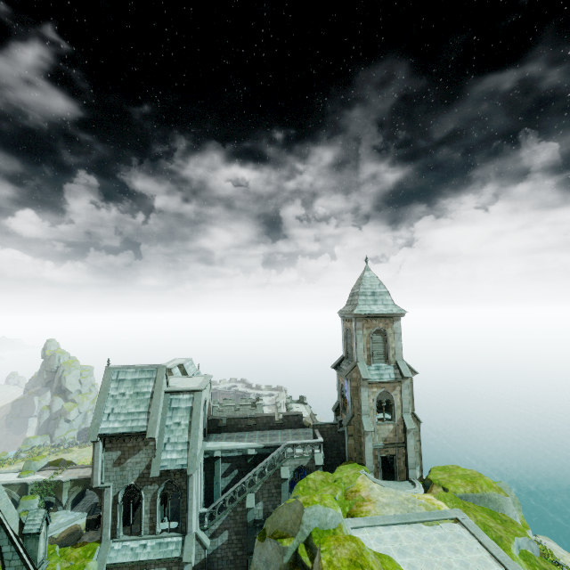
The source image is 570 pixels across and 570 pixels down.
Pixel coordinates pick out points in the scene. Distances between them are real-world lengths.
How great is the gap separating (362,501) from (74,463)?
6117 centimetres

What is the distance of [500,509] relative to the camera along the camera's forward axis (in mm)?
22078

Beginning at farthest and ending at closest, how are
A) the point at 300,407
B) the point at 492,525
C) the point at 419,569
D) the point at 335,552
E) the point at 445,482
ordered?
the point at 300,407
the point at 445,482
the point at 492,525
the point at 419,569
the point at 335,552

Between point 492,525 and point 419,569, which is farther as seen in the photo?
point 492,525

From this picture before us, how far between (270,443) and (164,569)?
12499mm

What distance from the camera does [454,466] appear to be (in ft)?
89.7

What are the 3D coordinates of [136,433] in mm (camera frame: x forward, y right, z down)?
(24672, -12837, 12837)

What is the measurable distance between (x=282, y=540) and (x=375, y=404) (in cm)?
1563

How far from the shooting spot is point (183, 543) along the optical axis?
24.2 meters

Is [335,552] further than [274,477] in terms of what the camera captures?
No

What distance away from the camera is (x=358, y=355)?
28.9m

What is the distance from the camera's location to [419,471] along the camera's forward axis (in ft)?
92.6

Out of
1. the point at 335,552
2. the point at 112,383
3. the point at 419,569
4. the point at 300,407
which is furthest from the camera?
the point at 300,407

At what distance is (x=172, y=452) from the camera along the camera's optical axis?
25406 millimetres

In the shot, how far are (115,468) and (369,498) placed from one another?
21.2 metres

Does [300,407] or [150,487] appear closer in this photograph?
[150,487]

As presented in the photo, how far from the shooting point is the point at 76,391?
77.8 meters

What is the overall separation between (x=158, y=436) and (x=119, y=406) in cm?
446

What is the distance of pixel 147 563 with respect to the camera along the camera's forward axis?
2353cm

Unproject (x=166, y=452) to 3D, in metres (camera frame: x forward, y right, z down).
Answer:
(25.36, -10.58, 14.94)

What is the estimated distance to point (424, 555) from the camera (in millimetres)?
15609

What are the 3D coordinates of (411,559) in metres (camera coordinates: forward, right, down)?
(15.39, 6.81, 14.84)

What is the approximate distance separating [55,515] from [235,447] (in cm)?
4038
